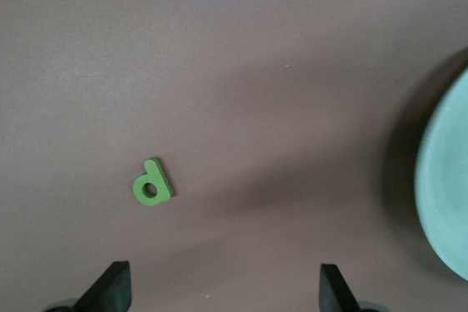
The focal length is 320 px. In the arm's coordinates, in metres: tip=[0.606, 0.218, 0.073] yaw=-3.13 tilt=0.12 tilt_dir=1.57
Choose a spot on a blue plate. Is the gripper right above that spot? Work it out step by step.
Blue plate: pixel (464, 180)
Spot straight below the gripper: (233, 209)
Gap right in the picture ≈ 0.168 m
Gap up in the picture ≈ 0.021 m
Picture right, in the arm's axes = (cos(yaw), sin(yaw)) = (cos(-3.13), sin(-3.13)) = (-1.000, -0.012)
Picture up, in the arm's axes = (-sin(yaw), cos(yaw)) = (0.012, -1.000)
Move = gap right * picture right + gap up * picture up = 0.168 * (-1.000, -0.012) + 0.021 * (0.012, -1.000) = (-0.168, -0.023) m
Goal = tip + move = (0.606, 0.218) + (-0.168, -0.023) = (0.438, 0.195) m
Length of the move = sqrt((-0.168)^2 + (-0.023)^2) = 0.170 m
Lined up (within 0.02 m)? 0.170 >= 0.02, so no
